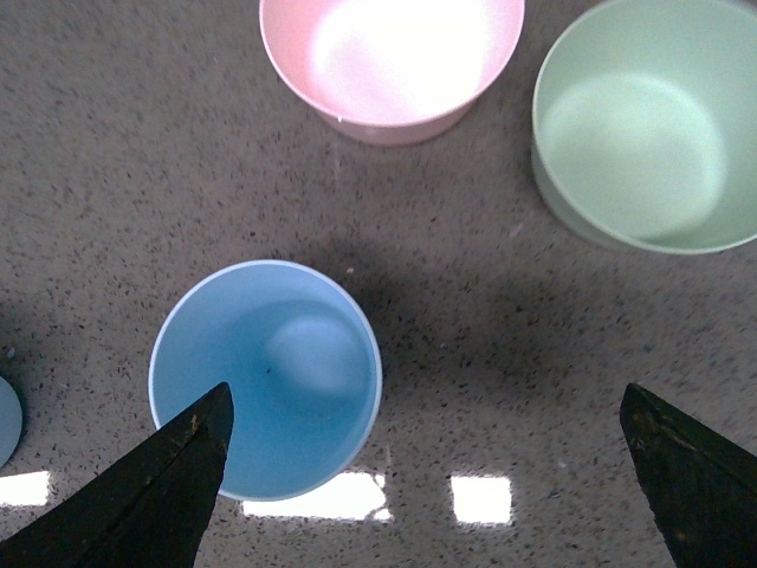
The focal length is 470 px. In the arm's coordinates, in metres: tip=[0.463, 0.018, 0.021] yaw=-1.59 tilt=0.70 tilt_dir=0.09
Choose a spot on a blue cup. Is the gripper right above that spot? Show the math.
Blue cup: at (272, 328)
Spot straight below the gripper: (416, 382)
Offset right in the image ~ -0.069 m
Offset up in the image ~ 0.025 m
Image right, in the arm's axes = (cos(yaw), sin(yaw)) = (cos(-1.59), sin(-1.59)) = (-0.019, -1.000)
Image up, in the arm's axes = (-sin(yaw), cos(yaw)) = (1.000, -0.019)
Move = offset right * image right + offset up * image up = -0.069 * (-0.019, -1.000) + 0.025 * (1.000, -0.019) = (0.026, 0.069) m
Target = tip + move = (0.463, 0.018) + (0.026, 0.069) = (0.489, 0.087) m
Length of the move = sqrt(0.026**2 + 0.069**2) = 0.074 m
Lined up (within 0.02 m)? 0.074 >= 0.02, so no
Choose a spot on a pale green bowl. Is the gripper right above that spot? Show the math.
Pale green bowl: at (645, 99)
Spot straight below the gripper: (416, 382)
Offset right in the image ~ 0.116 m
Offset up in the image ~ 0.144 m
Image right, in the arm's axes = (cos(yaw), sin(yaw)) = (cos(-1.59), sin(-1.59)) = (-0.019, -1.000)
Image up, in the arm's axes = (-sin(yaw), cos(yaw)) = (1.000, -0.019)
Move = offset right * image right + offset up * image up = 0.116 * (-0.019, -1.000) + 0.144 * (1.000, -0.019) = (0.142, -0.119) m
Target = tip + move = (0.463, 0.018) + (0.142, -0.119) = (0.605, -0.101) m
Length of the move = sqrt(0.142**2 + (-0.119)**2) = 0.185 m
Lined up (within 0.02 m)? 0.185 >= 0.02, so no
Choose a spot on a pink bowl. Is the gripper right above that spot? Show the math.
Pink bowl: at (390, 70)
Spot straight below the gripper: (416, 382)
Offset right in the image ~ -0.014 m
Offset up in the image ~ 0.166 m
Image right, in the arm's axes = (cos(yaw), sin(yaw)) = (cos(-1.59), sin(-1.59)) = (-0.019, -1.000)
Image up, in the arm's axes = (-sin(yaw), cos(yaw)) = (1.000, -0.019)
Move = offset right * image right + offset up * image up = -0.014 * (-0.019, -1.000) + 0.166 * (1.000, -0.019) = (0.166, 0.011) m
Target = tip + move = (0.463, 0.018) + (0.166, 0.011) = (0.629, 0.029) m
Length of the move = sqrt(0.166**2 + 0.011**2) = 0.166 m
Lined up (within 0.02 m)? 0.166 >= 0.02, so no
